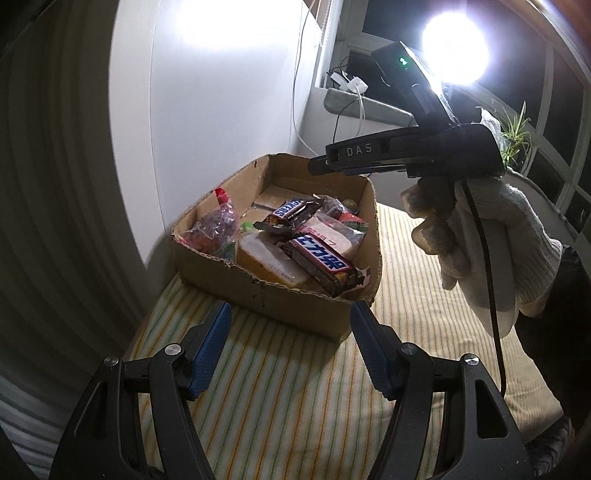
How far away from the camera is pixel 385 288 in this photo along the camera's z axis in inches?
9.66

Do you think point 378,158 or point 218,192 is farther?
point 218,192

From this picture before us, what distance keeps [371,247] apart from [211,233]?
0.496ft

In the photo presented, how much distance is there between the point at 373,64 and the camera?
40.27 inches

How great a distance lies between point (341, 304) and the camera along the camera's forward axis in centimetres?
14.3

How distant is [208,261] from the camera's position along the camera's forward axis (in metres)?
0.15

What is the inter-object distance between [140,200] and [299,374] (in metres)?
0.18

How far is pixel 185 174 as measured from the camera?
0.19m

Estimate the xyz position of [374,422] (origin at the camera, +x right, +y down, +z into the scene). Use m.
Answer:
(0.064, 0.137, 0.126)

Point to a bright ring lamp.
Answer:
(454,51)

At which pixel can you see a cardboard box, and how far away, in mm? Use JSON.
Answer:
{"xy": [258, 295], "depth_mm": 161}

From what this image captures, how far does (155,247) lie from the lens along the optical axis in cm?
16.6

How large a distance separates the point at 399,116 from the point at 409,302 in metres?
0.59

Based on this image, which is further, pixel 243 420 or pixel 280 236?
pixel 280 236

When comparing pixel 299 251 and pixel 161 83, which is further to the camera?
pixel 299 251

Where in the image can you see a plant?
(517,129)

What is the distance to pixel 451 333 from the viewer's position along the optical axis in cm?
19.9

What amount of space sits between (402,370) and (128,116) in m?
0.19

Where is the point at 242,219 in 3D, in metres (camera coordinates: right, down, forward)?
(-0.065, -0.035, 0.299)

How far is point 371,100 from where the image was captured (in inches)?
21.96

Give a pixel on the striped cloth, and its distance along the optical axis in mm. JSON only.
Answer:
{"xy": [295, 387], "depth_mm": 148}
